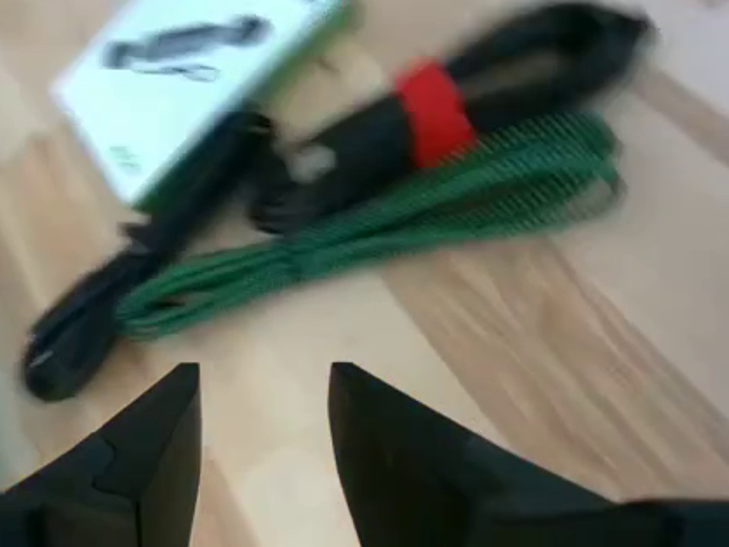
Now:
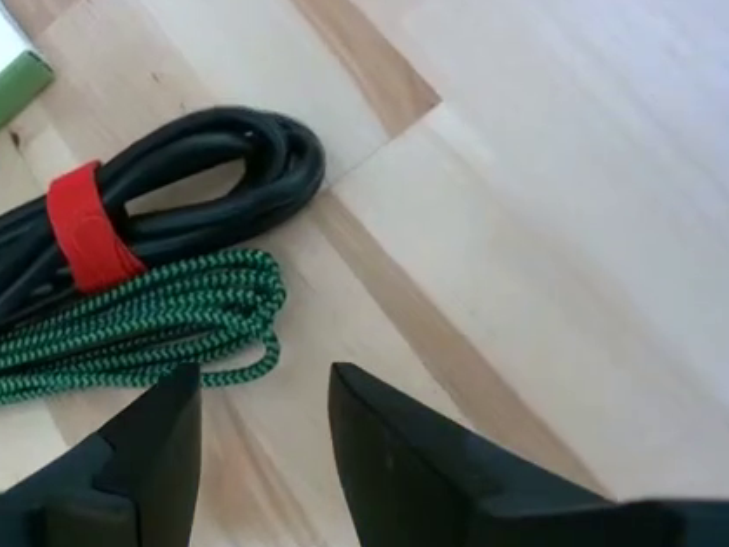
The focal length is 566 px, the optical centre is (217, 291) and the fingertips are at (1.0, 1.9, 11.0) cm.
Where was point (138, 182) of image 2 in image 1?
[474, 66]
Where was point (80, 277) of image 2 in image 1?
[427, 149]
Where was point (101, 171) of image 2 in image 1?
[444, 60]
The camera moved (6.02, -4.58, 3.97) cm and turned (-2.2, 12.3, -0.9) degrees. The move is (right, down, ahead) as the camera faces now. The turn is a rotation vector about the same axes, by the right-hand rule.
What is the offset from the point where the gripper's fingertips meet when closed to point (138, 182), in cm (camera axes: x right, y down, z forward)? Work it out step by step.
Match in image 1: (474, 66)
Lens distortion: small
With the camera's turn undone = (474, 66) rotated by (2.2, -12.3, 0.9) degrees = (345, 60)
Parallax in x = 345 - 138 = 207 px
Pixels from centre = 345 - 217 = 128 px
Depth = (focal length * move right - pixels from centre * move ahead) / parallax = (566 * 6.02 - 128 * 3.97) / 207 = (3407.32 - 508.16) / 207 = 2899.16 / 207 = 14.0 cm
Right of the camera = (x - centre x) * depth / focal length = (138 - 217) * 14.0 / 566 = -2.0 cm
Down from the camera = (y - centre y) * depth / focal length = (182 - 291) * 14.0 / 566 = -2.7 cm
Offset = (right, down, depth) - fingertips = (-2.0, -2.7, 14.0) - (1.0, 1.9, 11.0) = (-3.0, -4.6, 3.0) cm
Between the fingers? no
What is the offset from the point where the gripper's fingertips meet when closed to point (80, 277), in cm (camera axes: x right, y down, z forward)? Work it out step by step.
Match in image 1: (427, 149)
Lens distortion: small
With the camera's turn undone = (427, 149) rotated by (2.2, -12.3, 0.9) degrees = (301, 136)
Parallax in x = 301 - 80 = 221 px
Pixels from centre = 301 - 217 = 84 px
Depth = (focal length * move right - pixels from centre * move ahead) / parallax = (566 * 6.02 - 84 * 3.97) / 221 = (3407.32 - 333.48) / 221 = 3073.84 / 221 = 13.9 cm
Right of the camera = (x - centre x) * depth / focal length = (80 - 217) * 13.9 / 566 = -3.4 cm
Down from the camera = (y - centre y) * depth / focal length = (277 - 291) * 13.9 / 566 = -0.3 cm
Offset = (right, down, depth) - fingertips = (-3.4, -0.3, 13.9) - (1.0, 1.9, 11.0) = (-4.4, -2.2, 2.9) cm
Between the fingers? no
